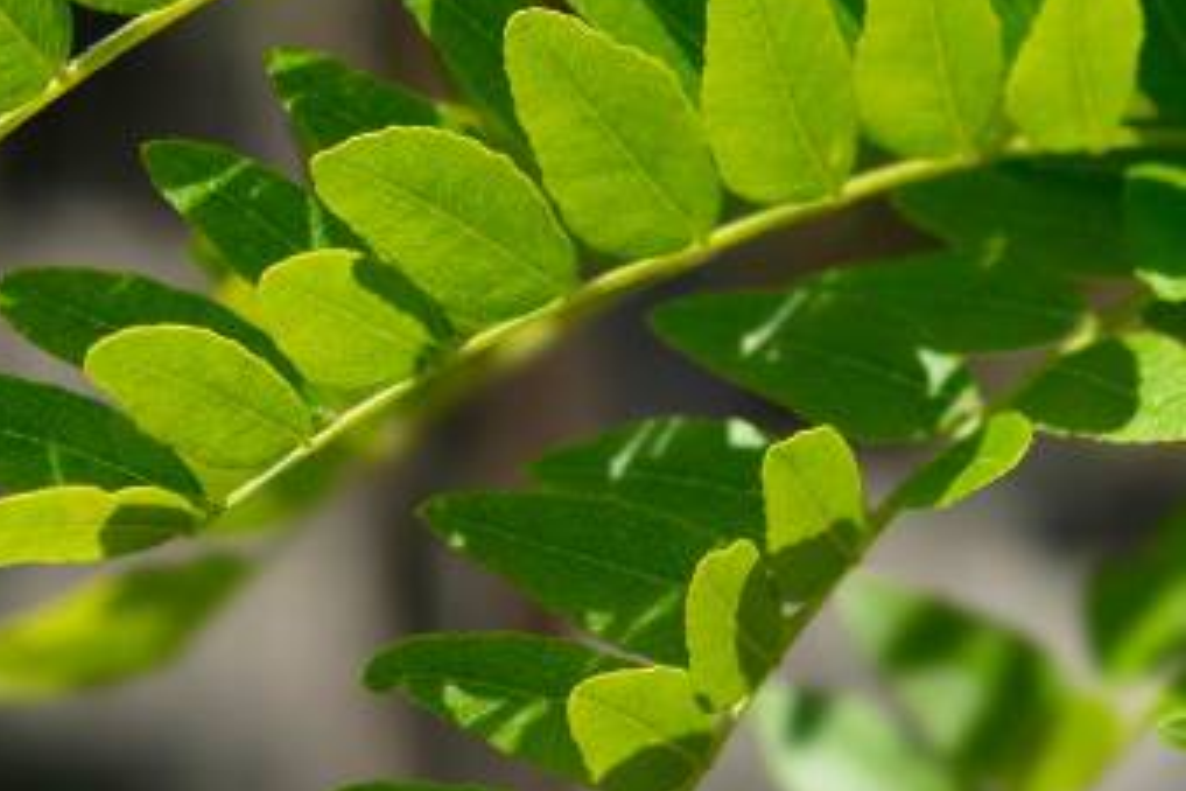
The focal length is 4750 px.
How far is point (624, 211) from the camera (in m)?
0.302
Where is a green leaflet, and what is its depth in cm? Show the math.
Position in the image: (869, 337)
Edges: (669, 344), (1075, 320)
Size in the image = √((1075 − 669)² + (344 − 320)²) = 407 px
Physical size ≈ 2.7 cm
Depth = focal length × physical size ÷ size in the image = 4750 × 2.7 ÷ 407 = 31.5 cm
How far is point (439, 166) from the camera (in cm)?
29.7
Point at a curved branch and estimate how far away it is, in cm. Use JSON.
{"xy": [155, 26], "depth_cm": 30.8}
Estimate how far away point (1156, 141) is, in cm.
30.9
